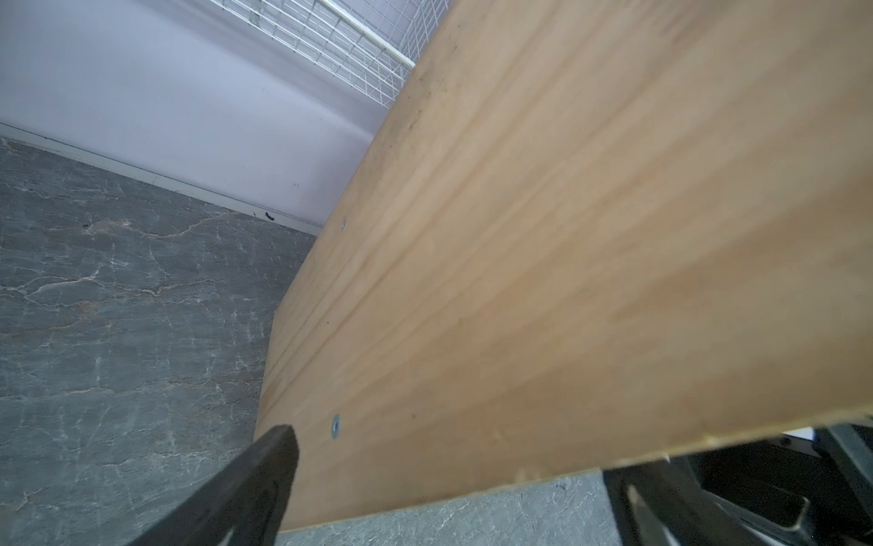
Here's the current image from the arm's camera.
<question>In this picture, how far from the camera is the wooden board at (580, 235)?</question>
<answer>About 7.3 cm.</answer>
